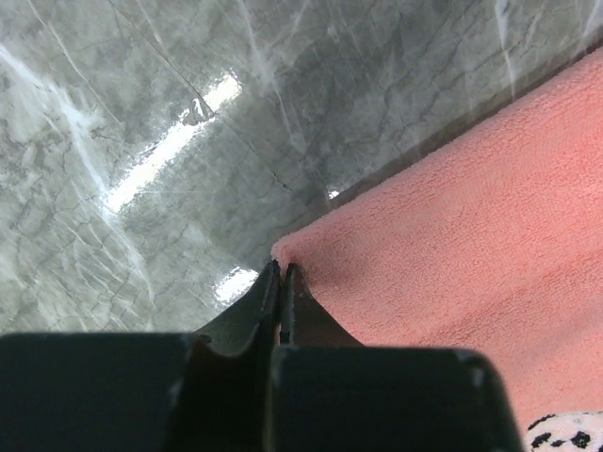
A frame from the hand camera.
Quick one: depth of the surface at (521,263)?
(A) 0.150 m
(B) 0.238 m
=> (A) 0.150 m
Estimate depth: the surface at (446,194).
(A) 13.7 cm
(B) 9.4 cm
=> (A) 13.7 cm
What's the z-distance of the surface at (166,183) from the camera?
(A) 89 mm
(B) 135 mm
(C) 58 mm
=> (B) 135 mm
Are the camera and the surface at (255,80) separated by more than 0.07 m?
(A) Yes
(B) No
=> (A) Yes
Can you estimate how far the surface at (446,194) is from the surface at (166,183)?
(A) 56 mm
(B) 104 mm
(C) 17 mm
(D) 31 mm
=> (B) 104 mm
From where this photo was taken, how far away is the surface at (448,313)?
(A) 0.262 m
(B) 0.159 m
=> (B) 0.159 m
